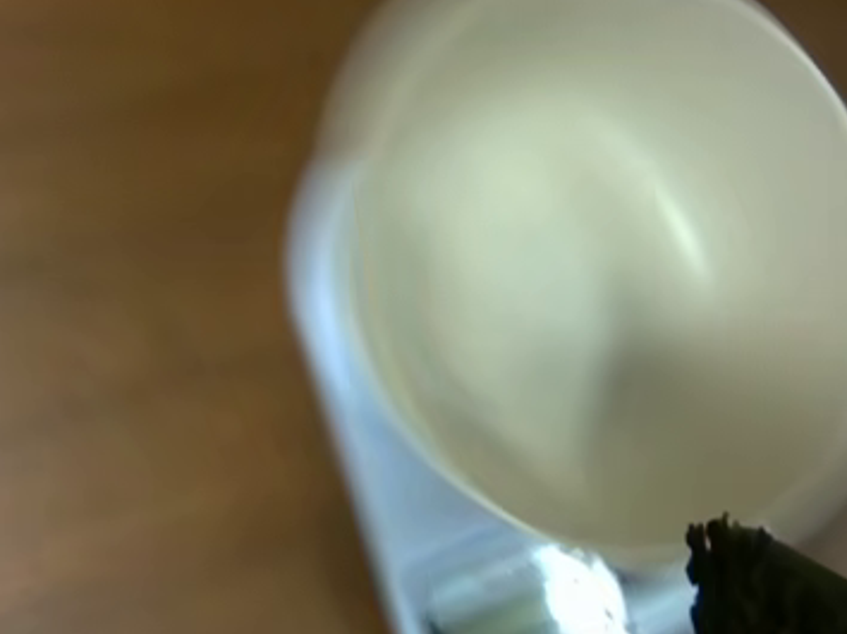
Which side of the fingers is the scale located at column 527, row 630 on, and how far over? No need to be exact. Right 6 cm.
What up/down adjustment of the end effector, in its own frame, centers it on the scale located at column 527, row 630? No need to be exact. Down 15 cm.
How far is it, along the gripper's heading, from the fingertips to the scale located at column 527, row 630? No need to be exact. 12 cm.
